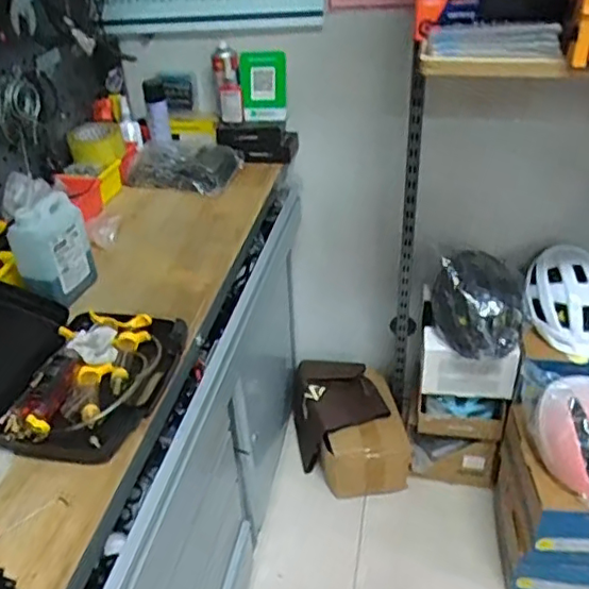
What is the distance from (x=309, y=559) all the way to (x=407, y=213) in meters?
0.900

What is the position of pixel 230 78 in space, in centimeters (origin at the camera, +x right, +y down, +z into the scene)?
(-14.8, -49.6, 143.1)

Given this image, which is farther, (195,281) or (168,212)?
(168,212)

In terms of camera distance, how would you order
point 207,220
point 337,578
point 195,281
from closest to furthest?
point 195,281 → point 207,220 → point 337,578

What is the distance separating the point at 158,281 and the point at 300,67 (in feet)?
2.042

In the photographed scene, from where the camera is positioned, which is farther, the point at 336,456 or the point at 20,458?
the point at 336,456

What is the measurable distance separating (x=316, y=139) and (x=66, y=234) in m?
0.687

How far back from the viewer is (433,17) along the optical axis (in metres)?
1.115

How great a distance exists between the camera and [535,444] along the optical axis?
135.5 cm

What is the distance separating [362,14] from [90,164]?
2.171 ft

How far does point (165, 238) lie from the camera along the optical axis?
1.307 metres

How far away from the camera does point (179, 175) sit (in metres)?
1.376

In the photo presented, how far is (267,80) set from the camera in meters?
1.455

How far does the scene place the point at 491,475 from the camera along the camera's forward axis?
1.715 metres

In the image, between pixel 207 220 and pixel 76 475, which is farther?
pixel 207 220

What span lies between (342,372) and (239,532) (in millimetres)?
586

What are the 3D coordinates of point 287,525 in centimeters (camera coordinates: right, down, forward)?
(-1.8, 60.7, 163.8)

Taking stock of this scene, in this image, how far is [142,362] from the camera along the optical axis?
91.4 centimetres

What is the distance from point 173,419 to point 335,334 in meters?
0.910

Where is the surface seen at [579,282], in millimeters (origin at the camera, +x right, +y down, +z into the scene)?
(668, -29, 1461)

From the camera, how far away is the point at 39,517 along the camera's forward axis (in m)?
0.727

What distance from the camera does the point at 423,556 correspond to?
1613mm

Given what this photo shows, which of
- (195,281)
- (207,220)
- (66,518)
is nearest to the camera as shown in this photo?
(66,518)
